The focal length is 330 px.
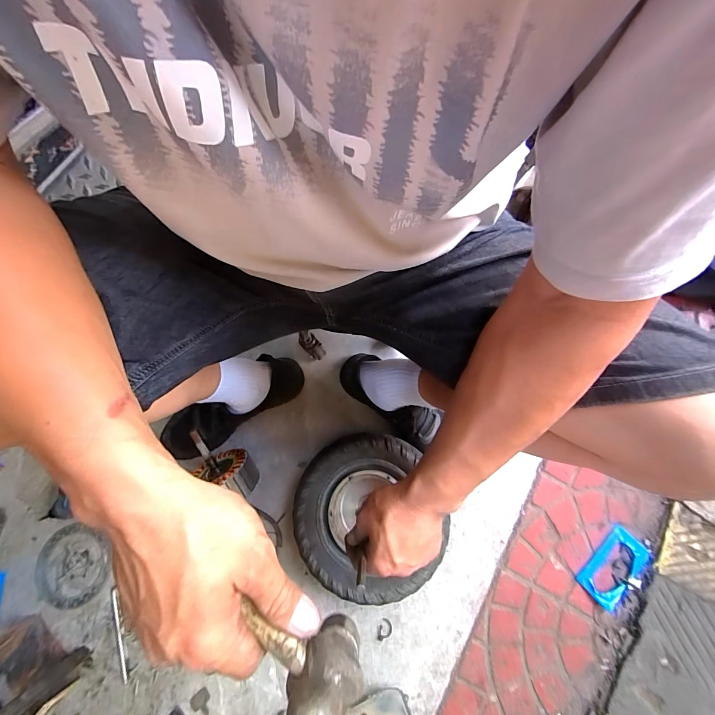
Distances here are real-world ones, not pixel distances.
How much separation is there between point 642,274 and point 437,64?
6.20 inches

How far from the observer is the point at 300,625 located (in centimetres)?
21.6

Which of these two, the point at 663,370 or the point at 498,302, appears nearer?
the point at 663,370

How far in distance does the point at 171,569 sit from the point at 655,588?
2.658 feet

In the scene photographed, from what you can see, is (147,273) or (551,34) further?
(147,273)

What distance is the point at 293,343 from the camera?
2.332 feet

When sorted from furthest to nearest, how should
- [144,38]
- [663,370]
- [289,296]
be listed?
[289,296] → [663,370] → [144,38]

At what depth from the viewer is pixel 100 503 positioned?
184 mm

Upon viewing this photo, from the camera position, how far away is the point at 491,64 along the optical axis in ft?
0.475

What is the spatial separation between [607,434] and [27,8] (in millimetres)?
440

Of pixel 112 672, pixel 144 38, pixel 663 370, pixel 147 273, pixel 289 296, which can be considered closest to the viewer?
pixel 144 38

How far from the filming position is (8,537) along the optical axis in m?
0.620

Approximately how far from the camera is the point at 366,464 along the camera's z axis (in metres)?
0.564

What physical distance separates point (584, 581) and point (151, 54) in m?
0.858

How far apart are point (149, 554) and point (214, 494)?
0.043 m

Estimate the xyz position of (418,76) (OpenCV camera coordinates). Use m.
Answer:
(0.029, -0.133, 0.158)

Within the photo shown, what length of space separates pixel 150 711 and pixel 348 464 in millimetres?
508

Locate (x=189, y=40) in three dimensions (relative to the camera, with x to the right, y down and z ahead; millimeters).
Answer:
(-73, -137, 145)

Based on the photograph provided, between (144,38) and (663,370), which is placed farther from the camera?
(663,370)

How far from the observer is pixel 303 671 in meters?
0.204

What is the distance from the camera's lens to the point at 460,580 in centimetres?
58.7

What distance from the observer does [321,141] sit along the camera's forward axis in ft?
0.732

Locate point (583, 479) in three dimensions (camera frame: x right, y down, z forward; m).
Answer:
(0.426, 0.229, 0.630)
